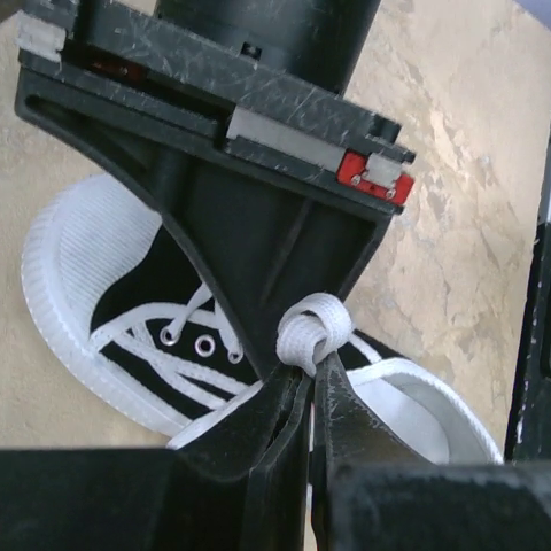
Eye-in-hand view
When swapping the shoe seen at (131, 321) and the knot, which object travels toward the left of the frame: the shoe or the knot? the knot
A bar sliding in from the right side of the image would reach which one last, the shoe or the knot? the shoe
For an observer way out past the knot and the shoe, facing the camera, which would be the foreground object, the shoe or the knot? the shoe
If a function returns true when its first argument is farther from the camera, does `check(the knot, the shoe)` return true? no
